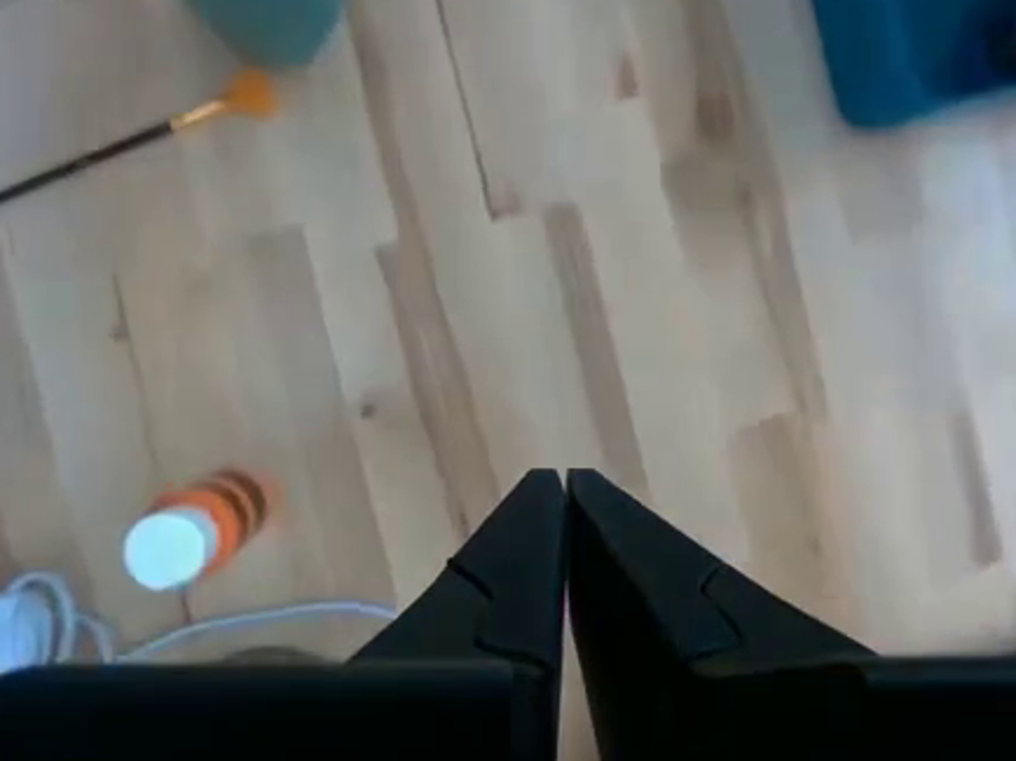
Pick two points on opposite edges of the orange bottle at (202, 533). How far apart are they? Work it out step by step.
Actual span ≈ 3.4 cm
Endpoints: (164, 494), (228, 559)
Apparent span = sqrt((228 - 164)^2 + (559 - 494)^2) = 91 px
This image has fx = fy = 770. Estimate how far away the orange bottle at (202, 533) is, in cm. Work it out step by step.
Depth = focal length * actual span / apparent span = 770 * 3.4 / 91 = 28.8 cm
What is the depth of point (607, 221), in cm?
37.3
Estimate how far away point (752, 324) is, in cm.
38.0
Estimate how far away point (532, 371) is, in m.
0.369
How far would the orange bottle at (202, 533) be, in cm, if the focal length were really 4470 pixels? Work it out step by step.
Depth = focal length * actual span / apparent span = 4470 * 3.4 / 91 = 167.0 cm
